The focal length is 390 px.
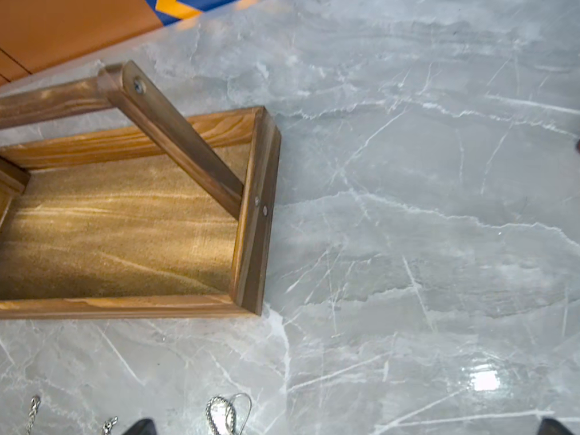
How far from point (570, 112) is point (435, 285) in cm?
15.6

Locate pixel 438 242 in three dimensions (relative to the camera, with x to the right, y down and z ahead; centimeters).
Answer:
(10.3, 1.6, 25.3)

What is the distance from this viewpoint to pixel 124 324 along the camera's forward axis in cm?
32.6

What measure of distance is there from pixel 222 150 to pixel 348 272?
0.539 feet

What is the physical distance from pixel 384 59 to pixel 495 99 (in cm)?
10.6

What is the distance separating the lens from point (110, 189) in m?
0.395

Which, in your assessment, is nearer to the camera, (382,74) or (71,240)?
(382,74)

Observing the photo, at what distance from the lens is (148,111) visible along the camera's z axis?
208mm

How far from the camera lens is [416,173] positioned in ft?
0.920

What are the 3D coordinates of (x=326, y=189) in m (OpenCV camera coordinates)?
(0.030, -0.021, 0.305)

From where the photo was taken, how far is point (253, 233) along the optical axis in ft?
0.921

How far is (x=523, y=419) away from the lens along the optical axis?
7.69 inches

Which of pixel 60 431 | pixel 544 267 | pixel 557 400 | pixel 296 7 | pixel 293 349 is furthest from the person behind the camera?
pixel 296 7

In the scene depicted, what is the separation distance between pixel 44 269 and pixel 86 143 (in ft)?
0.368

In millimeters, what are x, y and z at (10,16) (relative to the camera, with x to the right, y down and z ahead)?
(-325, -222, 512)

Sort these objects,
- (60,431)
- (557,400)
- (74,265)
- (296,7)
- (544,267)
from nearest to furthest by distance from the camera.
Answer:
1. (557,400)
2. (544,267)
3. (60,431)
4. (74,265)
5. (296,7)

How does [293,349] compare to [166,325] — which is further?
[166,325]

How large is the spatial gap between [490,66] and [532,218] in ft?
0.429

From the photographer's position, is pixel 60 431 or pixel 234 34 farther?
pixel 234 34

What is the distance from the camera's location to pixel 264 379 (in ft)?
0.862

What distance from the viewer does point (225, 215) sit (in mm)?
329

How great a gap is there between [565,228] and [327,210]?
0.537ft

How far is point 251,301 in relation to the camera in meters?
0.271
